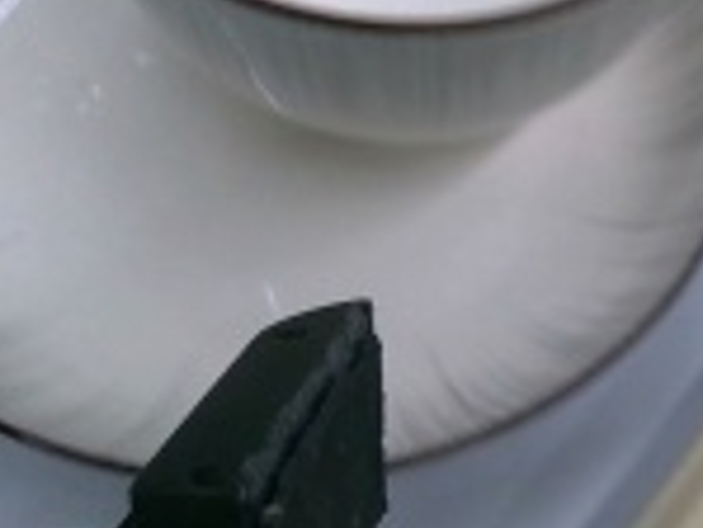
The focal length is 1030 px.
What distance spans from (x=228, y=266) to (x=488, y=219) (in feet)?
0.173

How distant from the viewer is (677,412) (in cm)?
20.2

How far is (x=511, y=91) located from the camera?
0.172 metres

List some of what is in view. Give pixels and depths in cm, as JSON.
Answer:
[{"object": "plate", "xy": [16, 195], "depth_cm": 22.3}]

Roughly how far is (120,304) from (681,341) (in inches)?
4.43

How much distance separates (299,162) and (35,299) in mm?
57

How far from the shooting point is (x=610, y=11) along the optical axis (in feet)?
0.533

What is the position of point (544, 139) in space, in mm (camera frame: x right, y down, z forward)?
(43, -27, 222)

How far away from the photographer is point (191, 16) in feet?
0.554

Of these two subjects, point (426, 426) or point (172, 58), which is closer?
point (426, 426)

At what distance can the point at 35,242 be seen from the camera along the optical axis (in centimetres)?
21.8

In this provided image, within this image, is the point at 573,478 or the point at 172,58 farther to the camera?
the point at 172,58

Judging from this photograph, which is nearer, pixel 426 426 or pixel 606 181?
pixel 426 426

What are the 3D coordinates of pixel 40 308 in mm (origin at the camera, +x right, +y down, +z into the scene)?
(-56, 9, 209)

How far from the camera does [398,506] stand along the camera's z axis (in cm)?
19.8

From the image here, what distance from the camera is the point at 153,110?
232mm

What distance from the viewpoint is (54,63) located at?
0.782 feet
